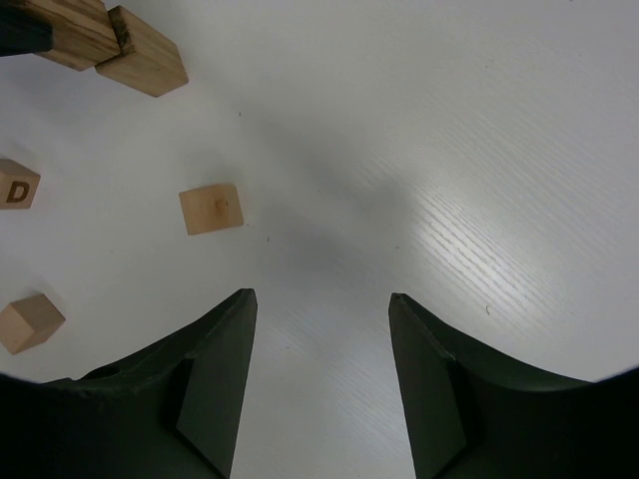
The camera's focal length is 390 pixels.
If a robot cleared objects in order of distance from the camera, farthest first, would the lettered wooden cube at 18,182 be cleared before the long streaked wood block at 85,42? Yes
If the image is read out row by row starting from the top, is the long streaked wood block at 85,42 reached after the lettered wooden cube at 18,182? No
